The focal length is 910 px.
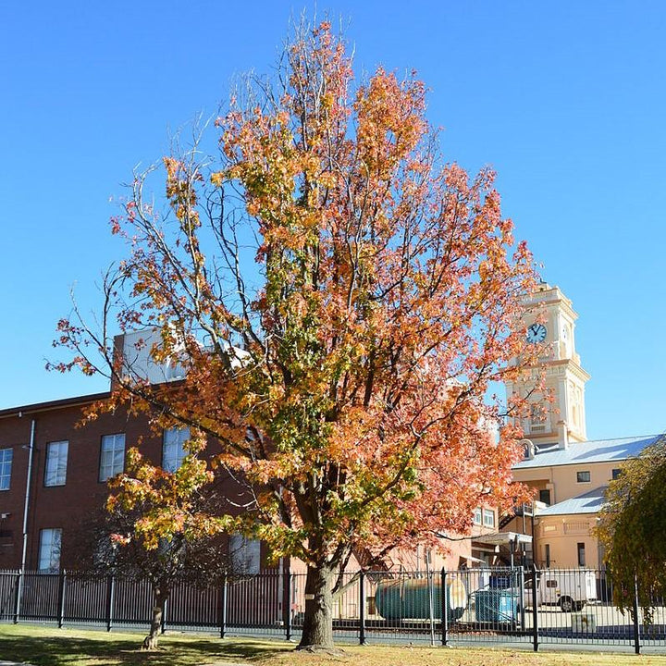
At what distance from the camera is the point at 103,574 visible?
24.0 m

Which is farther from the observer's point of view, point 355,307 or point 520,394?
point 520,394

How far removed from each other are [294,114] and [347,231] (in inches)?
127

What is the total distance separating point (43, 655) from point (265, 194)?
11.3 meters

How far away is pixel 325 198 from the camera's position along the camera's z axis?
19938 mm

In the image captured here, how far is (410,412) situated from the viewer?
19359 millimetres

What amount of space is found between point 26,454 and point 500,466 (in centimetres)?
2742

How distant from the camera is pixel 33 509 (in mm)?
39219

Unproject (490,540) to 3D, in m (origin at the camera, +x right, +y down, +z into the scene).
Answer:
(8.82, 11.61, 51.00)

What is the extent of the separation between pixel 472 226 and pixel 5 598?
76.1ft

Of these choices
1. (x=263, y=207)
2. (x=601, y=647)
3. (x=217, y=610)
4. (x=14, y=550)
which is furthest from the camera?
(x=14, y=550)

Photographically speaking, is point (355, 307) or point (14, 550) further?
point (14, 550)

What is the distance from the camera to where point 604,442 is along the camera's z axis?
75000mm

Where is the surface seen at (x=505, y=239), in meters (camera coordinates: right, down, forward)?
(3.54, -1.92, 18.70)

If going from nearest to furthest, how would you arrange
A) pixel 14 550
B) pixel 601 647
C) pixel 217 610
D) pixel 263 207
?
pixel 263 207 → pixel 601 647 → pixel 217 610 → pixel 14 550

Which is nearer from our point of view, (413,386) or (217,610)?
(413,386)

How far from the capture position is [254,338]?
752 inches

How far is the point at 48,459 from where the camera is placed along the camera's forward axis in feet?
130

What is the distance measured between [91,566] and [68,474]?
1517 cm

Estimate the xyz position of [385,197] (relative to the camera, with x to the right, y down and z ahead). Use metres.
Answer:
(1.13, -2.93, 19.73)

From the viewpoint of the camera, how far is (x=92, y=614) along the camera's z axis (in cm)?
3103

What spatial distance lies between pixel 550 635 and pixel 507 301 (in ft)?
36.9

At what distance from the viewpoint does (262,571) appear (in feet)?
101
